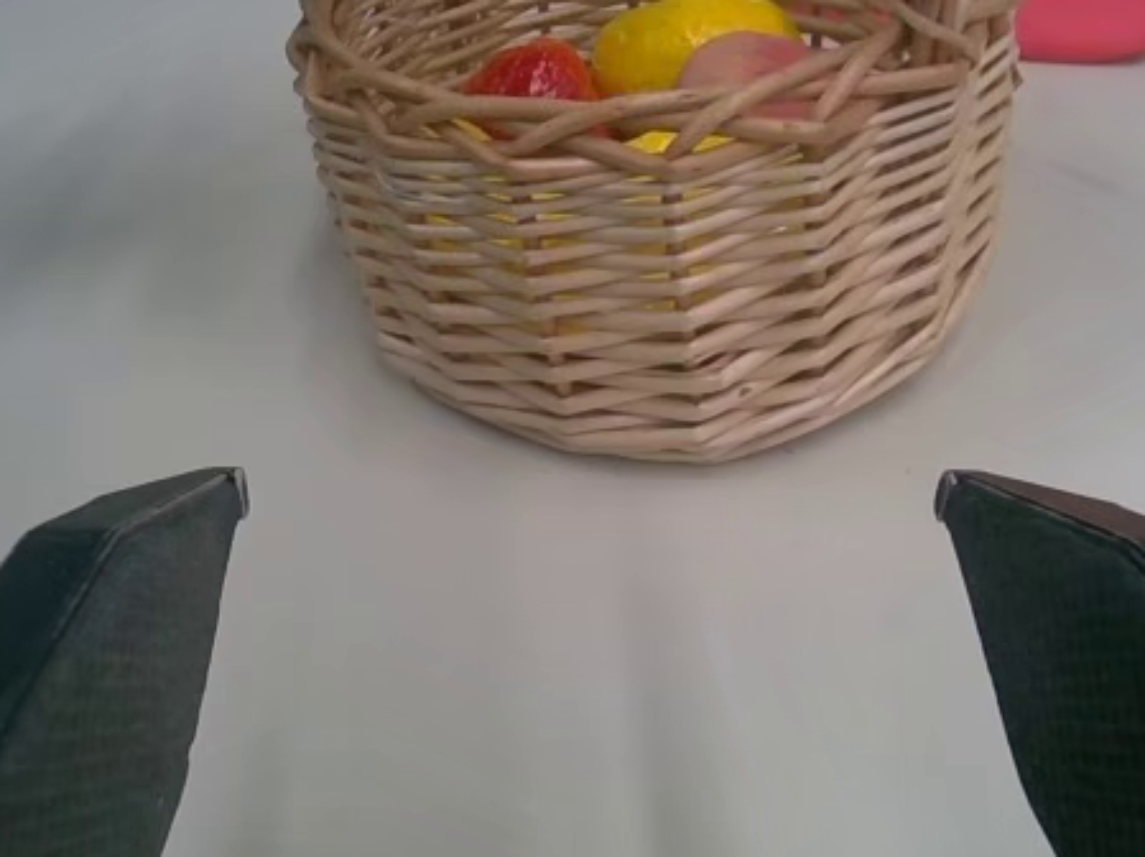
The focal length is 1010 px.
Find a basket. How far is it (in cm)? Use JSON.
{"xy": [700, 299], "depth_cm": 21.4}
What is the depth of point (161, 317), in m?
0.365
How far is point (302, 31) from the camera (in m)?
0.271
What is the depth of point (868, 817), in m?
0.190
